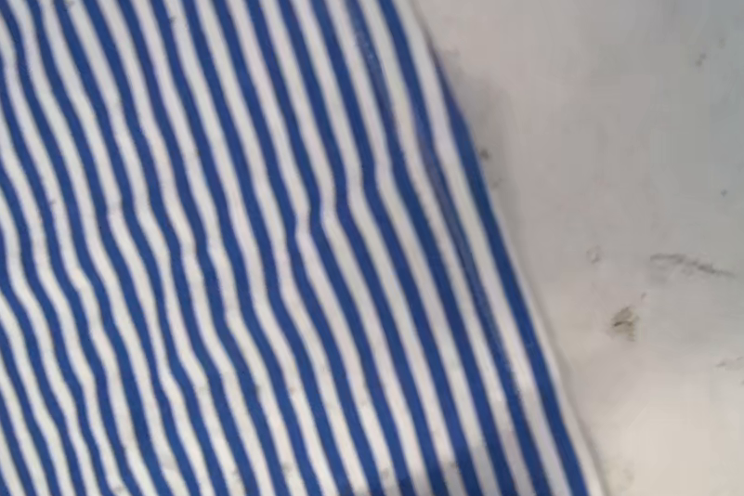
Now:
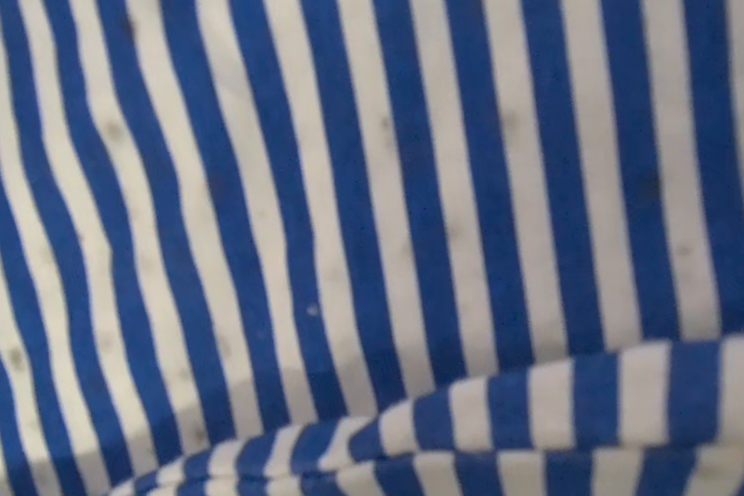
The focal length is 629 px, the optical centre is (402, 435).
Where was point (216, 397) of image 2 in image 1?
out of view
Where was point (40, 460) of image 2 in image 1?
out of view
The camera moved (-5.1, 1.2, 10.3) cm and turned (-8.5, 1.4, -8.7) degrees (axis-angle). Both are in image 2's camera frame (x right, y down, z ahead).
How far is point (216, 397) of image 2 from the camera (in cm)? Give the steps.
In image 1: out of view, so can't triangulate
Depth ≈ 9.8 cm
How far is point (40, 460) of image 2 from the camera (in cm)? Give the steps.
In image 1: out of view, so can't triangulate
Depth ≈ 10.6 cm
